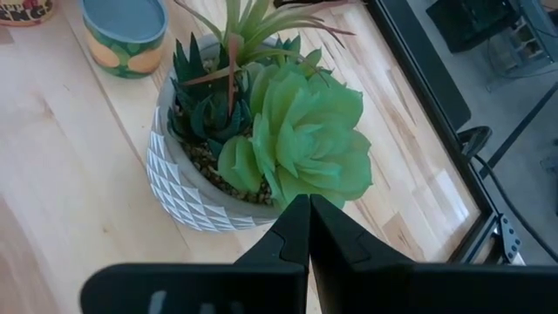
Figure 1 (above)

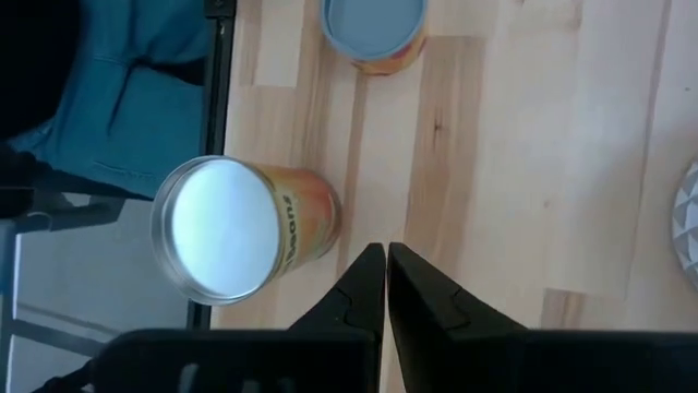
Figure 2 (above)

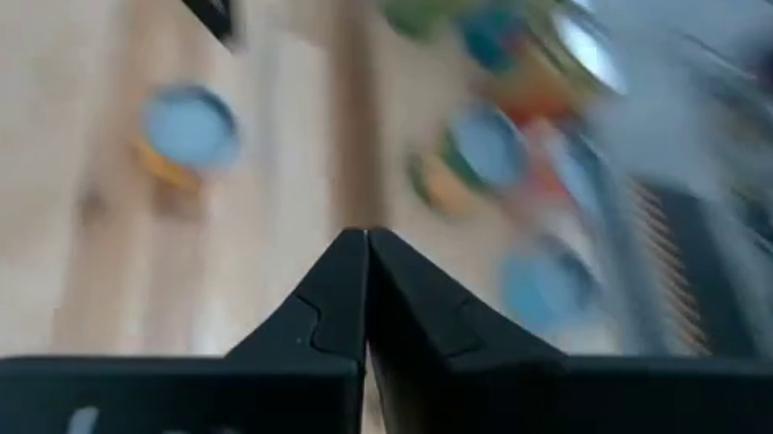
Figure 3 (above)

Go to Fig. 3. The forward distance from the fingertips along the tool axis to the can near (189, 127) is 27.3cm.
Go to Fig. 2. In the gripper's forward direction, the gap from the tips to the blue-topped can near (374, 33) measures 13.7cm.
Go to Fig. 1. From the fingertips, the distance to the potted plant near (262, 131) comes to 5.0cm.
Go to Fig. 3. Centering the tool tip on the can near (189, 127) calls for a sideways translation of 10.2cm to the left.
